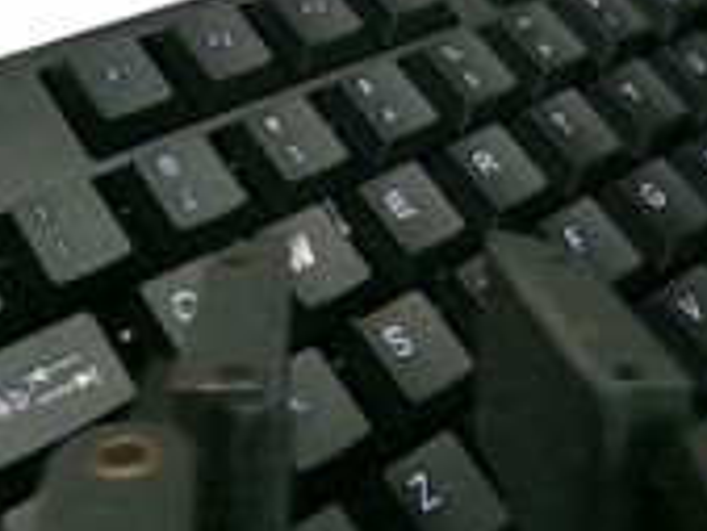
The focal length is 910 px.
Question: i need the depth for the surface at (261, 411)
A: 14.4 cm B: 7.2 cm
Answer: B

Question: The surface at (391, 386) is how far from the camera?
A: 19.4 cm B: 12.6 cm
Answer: B

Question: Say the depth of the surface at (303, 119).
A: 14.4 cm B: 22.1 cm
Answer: A

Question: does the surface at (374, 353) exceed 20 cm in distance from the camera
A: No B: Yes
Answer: A

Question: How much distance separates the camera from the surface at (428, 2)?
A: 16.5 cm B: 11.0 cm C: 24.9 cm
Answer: A

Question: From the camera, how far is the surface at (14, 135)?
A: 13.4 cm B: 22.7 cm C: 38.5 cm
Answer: A

